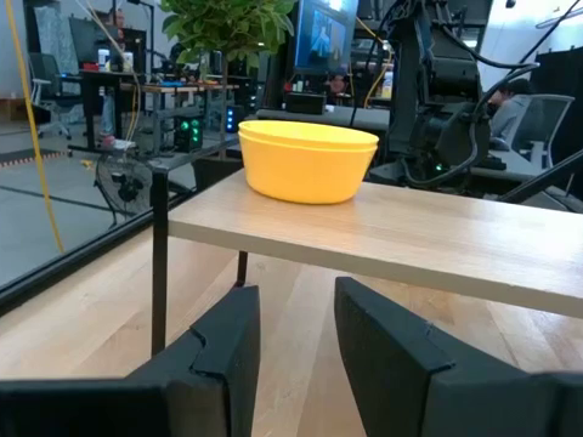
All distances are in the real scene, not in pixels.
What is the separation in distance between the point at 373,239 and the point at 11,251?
7.580ft

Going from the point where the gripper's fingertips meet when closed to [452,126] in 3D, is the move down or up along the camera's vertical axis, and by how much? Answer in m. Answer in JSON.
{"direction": "up", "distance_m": 0.134}

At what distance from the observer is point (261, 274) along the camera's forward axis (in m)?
0.49

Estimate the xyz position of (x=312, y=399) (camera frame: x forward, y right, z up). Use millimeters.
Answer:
(313, 16, -144)

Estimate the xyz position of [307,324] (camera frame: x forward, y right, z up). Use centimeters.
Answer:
(40.8, 1.6, -11.0)

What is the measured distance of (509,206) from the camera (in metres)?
0.38

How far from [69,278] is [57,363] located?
14.3 cm

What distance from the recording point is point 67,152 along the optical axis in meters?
3.74

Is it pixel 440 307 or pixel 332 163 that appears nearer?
pixel 332 163

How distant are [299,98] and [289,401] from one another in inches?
41.24

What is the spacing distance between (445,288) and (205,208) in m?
0.17

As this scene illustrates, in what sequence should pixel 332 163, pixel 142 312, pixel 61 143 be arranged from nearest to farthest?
pixel 332 163
pixel 142 312
pixel 61 143

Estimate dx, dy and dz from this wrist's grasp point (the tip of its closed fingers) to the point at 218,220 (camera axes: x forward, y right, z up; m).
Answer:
(0.153, -0.050, 0.019)

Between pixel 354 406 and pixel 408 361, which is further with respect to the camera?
pixel 354 406

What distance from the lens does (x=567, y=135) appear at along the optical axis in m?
3.30

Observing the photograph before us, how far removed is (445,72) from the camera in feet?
1.80

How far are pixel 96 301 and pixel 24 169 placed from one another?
145.98 inches

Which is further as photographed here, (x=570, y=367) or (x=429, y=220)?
(x=570, y=367)

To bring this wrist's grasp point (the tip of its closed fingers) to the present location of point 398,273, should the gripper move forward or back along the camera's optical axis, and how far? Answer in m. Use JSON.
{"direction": "forward", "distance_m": 0.120}

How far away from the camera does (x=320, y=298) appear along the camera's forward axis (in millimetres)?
462

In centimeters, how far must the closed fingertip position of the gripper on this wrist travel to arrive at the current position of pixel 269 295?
35.1

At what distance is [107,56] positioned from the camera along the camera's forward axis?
3266mm

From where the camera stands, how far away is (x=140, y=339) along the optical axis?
349 mm

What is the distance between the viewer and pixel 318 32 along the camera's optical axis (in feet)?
3.73

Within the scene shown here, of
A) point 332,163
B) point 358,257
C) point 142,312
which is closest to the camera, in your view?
point 358,257

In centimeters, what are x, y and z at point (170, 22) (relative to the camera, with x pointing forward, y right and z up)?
(61.5, -19.4, 31.5)

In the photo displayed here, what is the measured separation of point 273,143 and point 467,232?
0.501 ft
